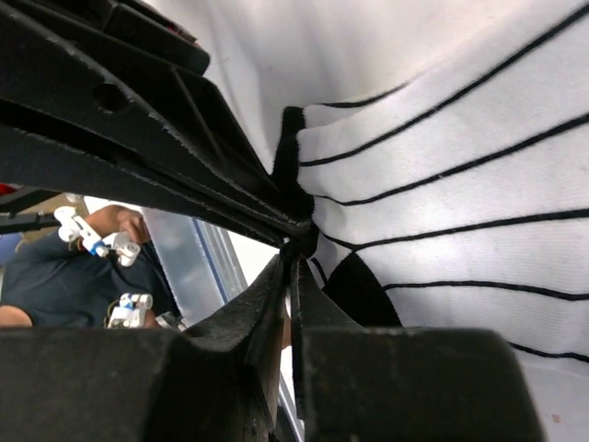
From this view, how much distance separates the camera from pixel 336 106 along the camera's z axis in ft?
0.434

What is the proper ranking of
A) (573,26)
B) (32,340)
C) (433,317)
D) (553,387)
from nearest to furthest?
(32,340) → (573,26) → (553,387) → (433,317)

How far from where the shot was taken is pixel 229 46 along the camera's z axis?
19.1 centimetres

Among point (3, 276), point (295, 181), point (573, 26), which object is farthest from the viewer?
point (3, 276)

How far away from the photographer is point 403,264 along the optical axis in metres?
0.126

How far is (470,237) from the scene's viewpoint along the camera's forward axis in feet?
0.334

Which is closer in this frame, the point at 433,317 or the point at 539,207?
the point at 539,207

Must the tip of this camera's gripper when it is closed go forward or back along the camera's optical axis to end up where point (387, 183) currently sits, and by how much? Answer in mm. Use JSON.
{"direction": "back", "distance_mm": 31}

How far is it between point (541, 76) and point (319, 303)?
0.233 feet

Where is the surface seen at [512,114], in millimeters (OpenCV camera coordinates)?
(47, -24, 81)

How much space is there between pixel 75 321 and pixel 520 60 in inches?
48.16

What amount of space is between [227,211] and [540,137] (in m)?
0.094

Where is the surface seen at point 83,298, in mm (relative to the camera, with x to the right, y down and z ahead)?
(-644, 234, 1056)

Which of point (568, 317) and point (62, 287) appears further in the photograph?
point (62, 287)

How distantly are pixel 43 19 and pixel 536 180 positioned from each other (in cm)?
12.7

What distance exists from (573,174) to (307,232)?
93 mm

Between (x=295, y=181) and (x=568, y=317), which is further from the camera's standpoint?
(x=295, y=181)

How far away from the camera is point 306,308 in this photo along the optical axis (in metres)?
0.090

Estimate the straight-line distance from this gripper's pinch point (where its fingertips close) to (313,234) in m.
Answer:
0.016

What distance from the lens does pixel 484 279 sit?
0.103 metres

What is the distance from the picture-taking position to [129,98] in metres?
0.100

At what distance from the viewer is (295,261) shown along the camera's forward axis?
0.137 m

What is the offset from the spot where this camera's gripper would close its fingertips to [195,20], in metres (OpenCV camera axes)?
(-0.059, -0.139, 0.069)

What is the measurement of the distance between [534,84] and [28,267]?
131.8cm

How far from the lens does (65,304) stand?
40.82 inches

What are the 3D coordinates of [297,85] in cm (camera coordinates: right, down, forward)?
(-0.2, -5.6, 15.1)

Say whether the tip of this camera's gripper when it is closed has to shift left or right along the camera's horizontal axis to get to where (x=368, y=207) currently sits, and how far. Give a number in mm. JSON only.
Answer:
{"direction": "right", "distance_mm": 29}
